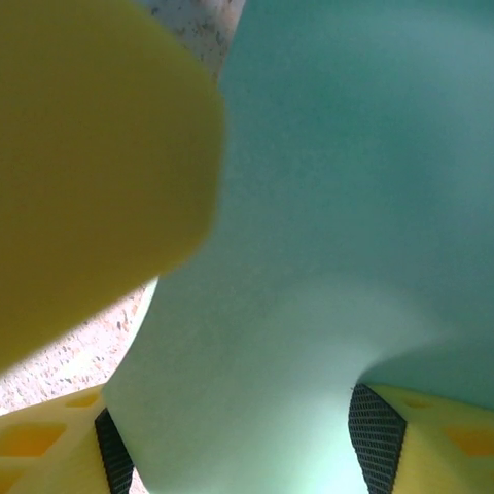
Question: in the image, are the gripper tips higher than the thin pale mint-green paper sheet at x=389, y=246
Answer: No.

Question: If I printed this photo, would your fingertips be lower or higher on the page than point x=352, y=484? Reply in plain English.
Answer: The fingertips are higher in the photo.

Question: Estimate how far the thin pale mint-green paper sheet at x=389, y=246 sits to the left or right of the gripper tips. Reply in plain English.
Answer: Compared with the fingertips, the thin pale mint-green paper sheet at x=389, y=246 sits off to the side by 27 mm right.

